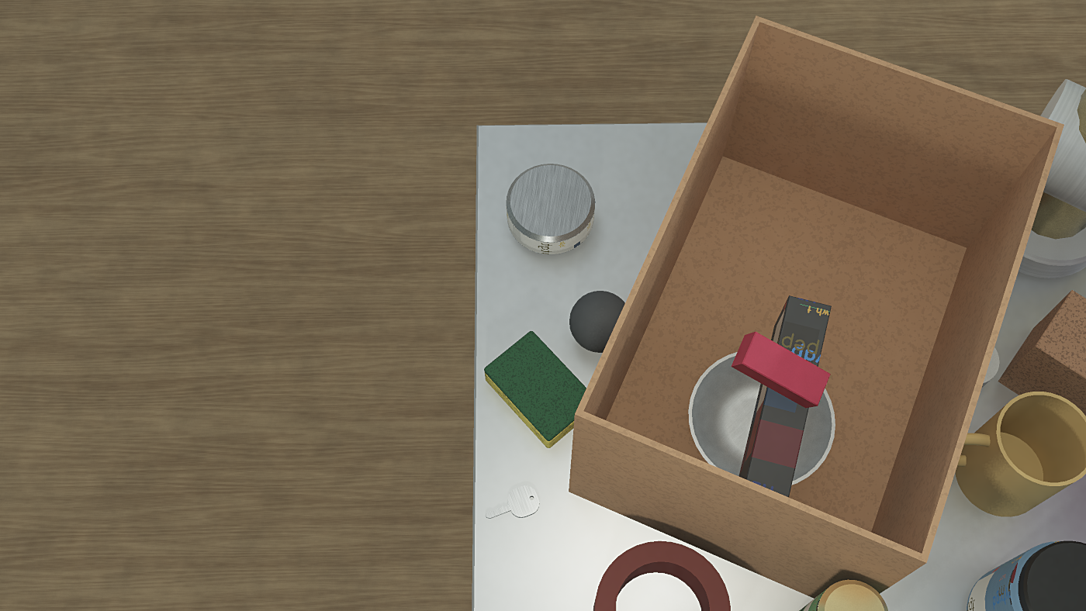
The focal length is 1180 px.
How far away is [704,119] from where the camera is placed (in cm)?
201.8

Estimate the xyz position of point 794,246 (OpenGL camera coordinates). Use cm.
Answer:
(24.3, 5.6, -113.5)

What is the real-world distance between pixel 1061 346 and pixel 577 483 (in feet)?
1.402

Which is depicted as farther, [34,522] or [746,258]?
[34,522]

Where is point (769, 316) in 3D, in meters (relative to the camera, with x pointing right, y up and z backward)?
(0.213, -0.011, -1.106)

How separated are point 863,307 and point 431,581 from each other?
85.4cm

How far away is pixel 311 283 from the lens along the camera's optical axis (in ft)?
6.216

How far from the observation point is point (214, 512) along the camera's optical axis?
1.746 metres

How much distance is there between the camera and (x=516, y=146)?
1183 millimetres

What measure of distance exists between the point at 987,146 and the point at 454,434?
1.006 meters

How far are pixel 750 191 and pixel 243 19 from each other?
1261 mm

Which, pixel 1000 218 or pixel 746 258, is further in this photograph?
pixel 746 258

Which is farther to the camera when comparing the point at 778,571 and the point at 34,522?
the point at 34,522

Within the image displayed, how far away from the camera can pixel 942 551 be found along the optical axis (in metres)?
1.022

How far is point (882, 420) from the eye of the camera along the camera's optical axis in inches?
41.95

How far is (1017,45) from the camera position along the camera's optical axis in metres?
2.078

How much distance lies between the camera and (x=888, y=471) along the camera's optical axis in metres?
1.047
